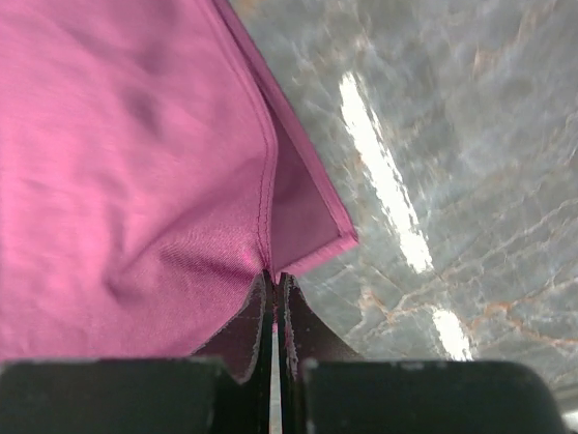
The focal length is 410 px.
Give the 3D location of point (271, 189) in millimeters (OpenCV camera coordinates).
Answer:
(-9, -14, 208)

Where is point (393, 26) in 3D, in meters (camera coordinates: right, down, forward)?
(0.046, -0.084, 0.181)

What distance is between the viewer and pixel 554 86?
0.19 metres

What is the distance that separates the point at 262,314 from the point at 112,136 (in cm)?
15.0

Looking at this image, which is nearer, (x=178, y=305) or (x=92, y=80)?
(x=92, y=80)

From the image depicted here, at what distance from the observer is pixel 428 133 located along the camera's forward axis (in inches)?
7.76

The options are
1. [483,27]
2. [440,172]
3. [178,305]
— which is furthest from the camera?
[178,305]

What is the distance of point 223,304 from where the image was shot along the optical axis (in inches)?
9.05

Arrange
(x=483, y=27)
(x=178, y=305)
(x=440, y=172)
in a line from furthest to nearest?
(x=178, y=305), (x=440, y=172), (x=483, y=27)

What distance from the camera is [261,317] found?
99 millimetres

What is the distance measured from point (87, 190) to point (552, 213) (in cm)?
24.7

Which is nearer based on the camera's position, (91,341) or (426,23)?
(426,23)

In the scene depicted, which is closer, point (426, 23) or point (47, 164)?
point (426, 23)

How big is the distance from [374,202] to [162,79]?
0.12 meters

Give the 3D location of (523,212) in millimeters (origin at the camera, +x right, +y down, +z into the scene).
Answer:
(121, -2, 210)

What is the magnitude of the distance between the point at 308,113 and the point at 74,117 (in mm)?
119

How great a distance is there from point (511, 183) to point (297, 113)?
11.3 cm

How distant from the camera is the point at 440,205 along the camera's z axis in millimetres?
211

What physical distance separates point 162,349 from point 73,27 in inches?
7.28

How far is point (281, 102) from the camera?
0.637ft

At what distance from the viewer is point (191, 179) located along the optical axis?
0.21 metres

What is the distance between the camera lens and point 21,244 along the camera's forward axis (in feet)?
0.77

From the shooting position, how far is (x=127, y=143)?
0.681ft
